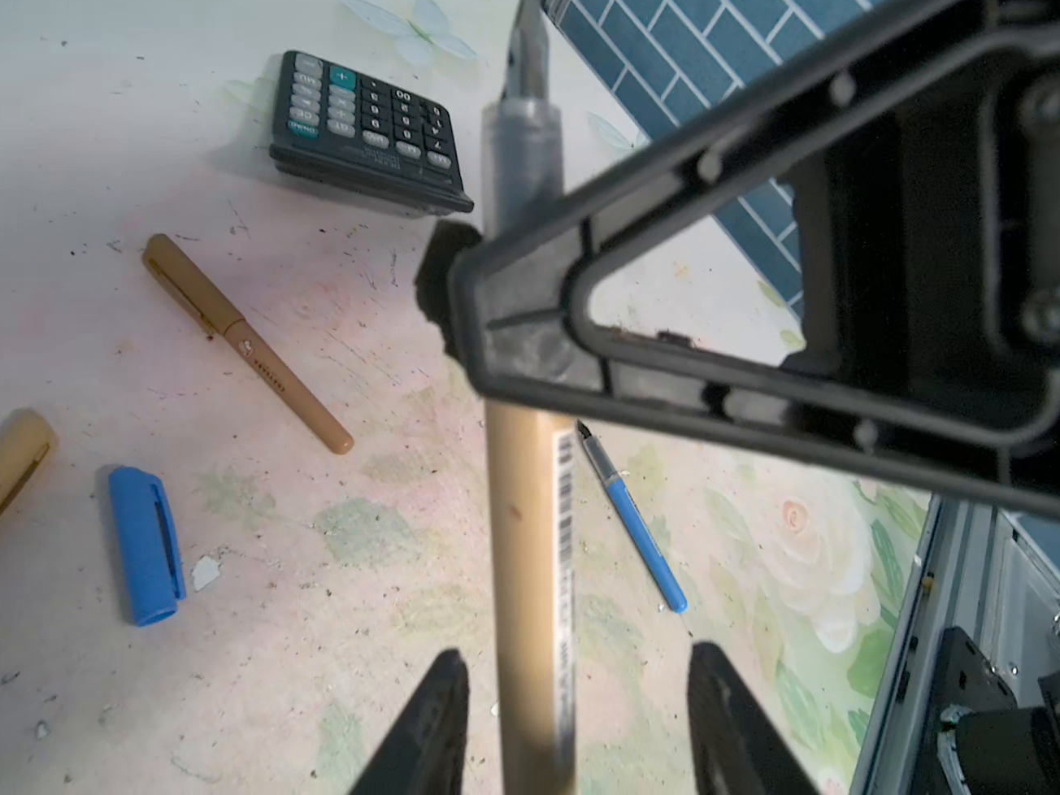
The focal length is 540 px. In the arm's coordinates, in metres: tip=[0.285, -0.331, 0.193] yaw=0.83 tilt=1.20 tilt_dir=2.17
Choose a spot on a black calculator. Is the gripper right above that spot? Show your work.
Black calculator: at (360, 136)
Going straight down, the gripper lands at: (338, 759)
Gap right in the picture ≈ -0.072 m, after correcting for the viewing angle (in raw pixels, the point is right of the landing spot)
Gap up in the picture ≈ 0.314 m
Picture right, in the arm's axes = (cos(yaw), sin(yaw)) = (cos(0.83), sin(0.83)) = (0.675, 0.738)
Picture up, in the arm's axes = (-sin(yaw), cos(yaw)) = (-0.738, 0.675)
Move = gap right · picture right + gap up · picture up = -0.072 · (0.675, 0.738) + 0.314 · (-0.738, 0.675) = (-0.280, 0.159) m
Goal = tip + move = (0.285, -0.331) + (-0.280, 0.159) = (0.005, -0.172) m
Length of the move = √((-0.280)² + 0.159²) = 0.322 m
Lined up (within 0.02 m)? 0.322 ≥ 0.02, so no
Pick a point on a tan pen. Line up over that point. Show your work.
Tan pen: at (175, 271)
Going straight down, the gripper lands at: (338, 759)
Gap right in the picture ≈ -0.126 m
Gap up in the picture ≈ 0.183 m
Picture right, in the arm's axes = (cos(yaw), sin(yaw)) = (cos(0.83), sin(0.83)) = (0.675, 0.738)
Picture up, in the arm's axes = (-sin(yaw), cos(yaw)) = (-0.738, 0.675)
Move = gap right · picture right + gap up · picture up = -0.126 · (0.675, 0.738) + 0.183 · (-0.738, 0.675) = (-0.220, 0.031) m
Goal = tip + move = (0.285, -0.331) + (-0.220, 0.031) = (0.065, -0.300) m
Length of the move = √((-0.220)² + 0.031²) = 0.222 m
Already lined up (within 0.02 m)? 0.222 ≥ 0.02, so no
